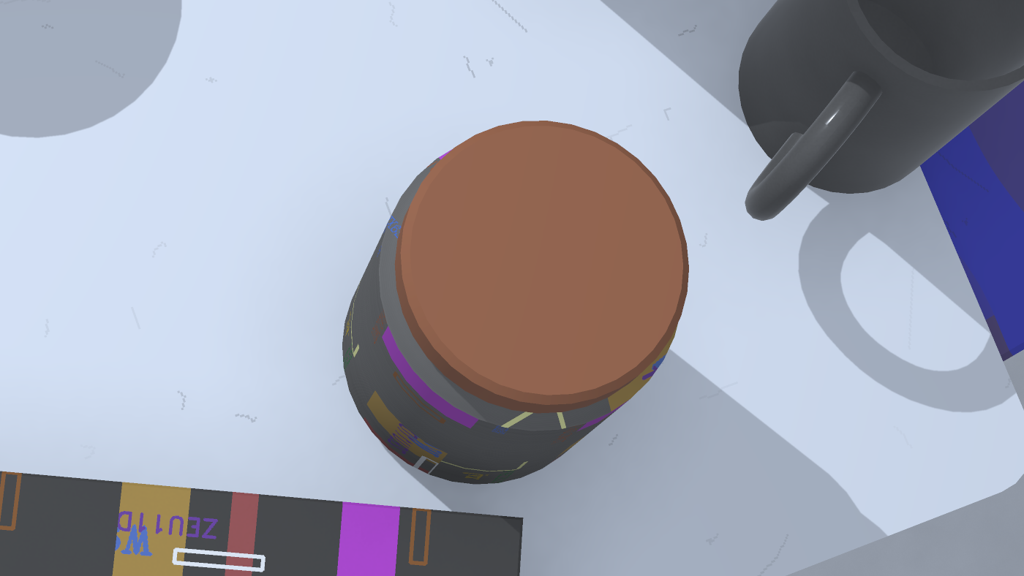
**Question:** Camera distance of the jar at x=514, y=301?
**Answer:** 21.0 in

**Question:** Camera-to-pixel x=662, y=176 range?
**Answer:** 26.3 in

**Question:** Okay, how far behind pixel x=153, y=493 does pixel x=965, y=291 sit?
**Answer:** 3.7 in

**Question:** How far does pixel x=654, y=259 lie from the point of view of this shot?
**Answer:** 21.3 in

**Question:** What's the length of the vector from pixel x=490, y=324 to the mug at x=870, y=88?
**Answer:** 5.3 in

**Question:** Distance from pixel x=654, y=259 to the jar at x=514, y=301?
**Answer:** 1.4 in

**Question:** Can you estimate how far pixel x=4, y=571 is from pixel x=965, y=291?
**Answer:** 11.7 in

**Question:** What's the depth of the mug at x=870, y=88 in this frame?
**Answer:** 23.4 in

